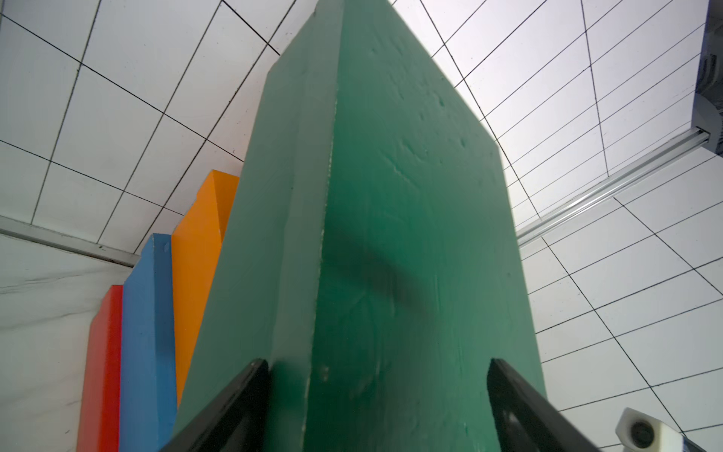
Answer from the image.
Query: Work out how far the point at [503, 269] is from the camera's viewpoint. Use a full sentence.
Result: The distance from the camera to the point at [503, 269] is 0.202 metres.
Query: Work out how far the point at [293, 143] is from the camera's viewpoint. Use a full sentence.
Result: The distance from the camera to the point at [293, 143] is 0.133 metres.
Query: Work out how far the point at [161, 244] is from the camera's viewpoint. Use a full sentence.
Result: The distance from the camera to the point at [161, 244] is 0.308 metres.
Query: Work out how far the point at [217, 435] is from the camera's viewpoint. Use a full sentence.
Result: The distance from the camera to the point at [217, 435] is 0.064 metres.
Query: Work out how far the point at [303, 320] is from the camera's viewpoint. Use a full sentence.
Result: The distance from the camera to the point at [303, 320] is 0.084 metres.
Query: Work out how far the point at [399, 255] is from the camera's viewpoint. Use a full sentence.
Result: The distance from the camera to the point at [399, 255] is 0.118 metres.
